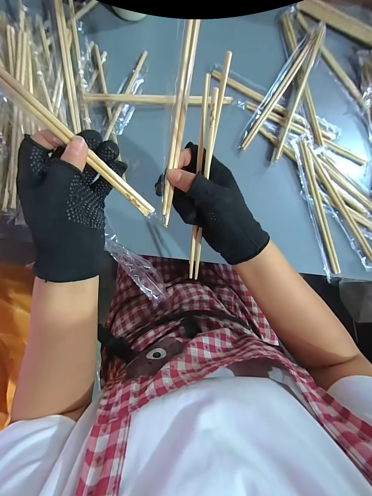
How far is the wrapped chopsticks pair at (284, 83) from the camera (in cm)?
37.8
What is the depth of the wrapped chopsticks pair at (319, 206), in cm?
38.6
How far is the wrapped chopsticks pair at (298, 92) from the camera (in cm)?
37.9
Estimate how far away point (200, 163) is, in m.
0.27
